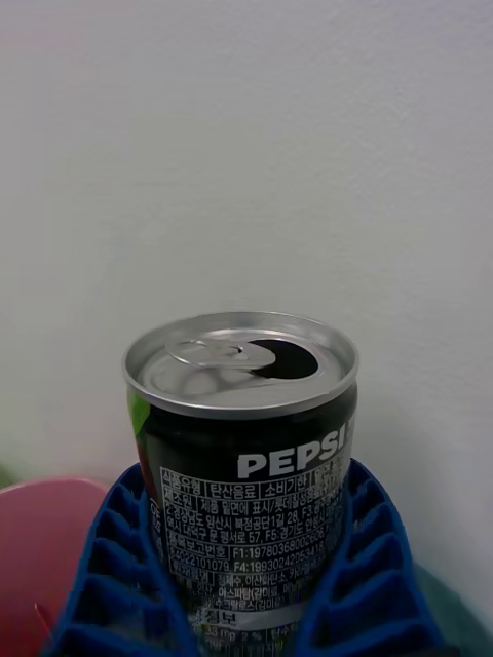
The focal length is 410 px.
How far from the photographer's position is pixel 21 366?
0.939ft

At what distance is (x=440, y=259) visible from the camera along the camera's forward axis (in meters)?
0.16

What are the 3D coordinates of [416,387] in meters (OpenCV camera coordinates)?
(0.078, 0.025, 0.179)

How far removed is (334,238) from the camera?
0.555 feet

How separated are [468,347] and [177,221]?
0.14 metres

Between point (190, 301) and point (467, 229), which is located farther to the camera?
point (190, 301)

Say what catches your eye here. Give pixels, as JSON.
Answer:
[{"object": "can", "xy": [243, 468]}]

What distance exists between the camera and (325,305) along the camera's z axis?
0.18 metres

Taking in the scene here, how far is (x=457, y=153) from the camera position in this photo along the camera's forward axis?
0.464 feet

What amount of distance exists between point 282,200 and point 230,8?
0.242 ft

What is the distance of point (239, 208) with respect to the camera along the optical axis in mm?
180

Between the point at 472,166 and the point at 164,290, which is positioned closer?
the point at 472,166

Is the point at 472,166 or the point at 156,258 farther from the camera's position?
the point at 156,258

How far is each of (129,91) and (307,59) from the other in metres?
0.08

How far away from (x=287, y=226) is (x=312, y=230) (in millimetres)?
11

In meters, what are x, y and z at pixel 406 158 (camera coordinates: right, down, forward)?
(0.061, -0.064, 0.148)

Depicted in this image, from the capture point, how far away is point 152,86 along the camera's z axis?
0.18m

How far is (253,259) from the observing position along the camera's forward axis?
18.6cm
